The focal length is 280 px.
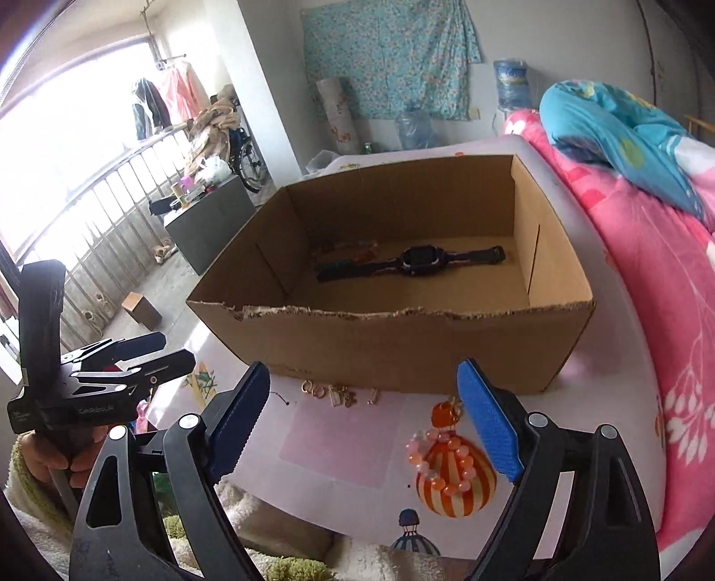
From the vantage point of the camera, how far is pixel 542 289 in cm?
20.0

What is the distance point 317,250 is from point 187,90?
2.435 m

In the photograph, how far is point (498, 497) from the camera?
0.453 ft

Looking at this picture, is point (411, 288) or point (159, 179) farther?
point (159, 179)

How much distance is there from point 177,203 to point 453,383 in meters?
1.829

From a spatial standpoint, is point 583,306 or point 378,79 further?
point 378,79

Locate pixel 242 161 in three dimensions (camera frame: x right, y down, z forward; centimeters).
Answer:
(-97.8, -103.8, 182.1)

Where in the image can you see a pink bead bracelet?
(440, 461)

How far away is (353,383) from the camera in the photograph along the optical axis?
0.758ft

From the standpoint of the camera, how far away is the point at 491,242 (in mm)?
311

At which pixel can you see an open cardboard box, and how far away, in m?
(402,344), 0.164 m

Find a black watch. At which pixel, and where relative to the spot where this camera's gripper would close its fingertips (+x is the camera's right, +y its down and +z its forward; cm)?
[414, 262], offset (5.4, -7.1, 17.9)

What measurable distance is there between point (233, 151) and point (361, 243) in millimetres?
1986

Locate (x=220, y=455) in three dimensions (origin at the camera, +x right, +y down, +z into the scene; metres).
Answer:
(-0.043, 0.048, 0.062)

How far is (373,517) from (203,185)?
1.763 m

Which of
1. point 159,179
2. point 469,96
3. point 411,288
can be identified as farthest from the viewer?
point 159,179

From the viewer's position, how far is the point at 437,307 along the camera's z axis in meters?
0.271

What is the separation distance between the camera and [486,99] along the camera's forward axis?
1.483 meters

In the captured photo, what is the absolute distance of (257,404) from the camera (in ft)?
0.301

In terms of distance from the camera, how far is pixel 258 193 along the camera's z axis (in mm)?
2012
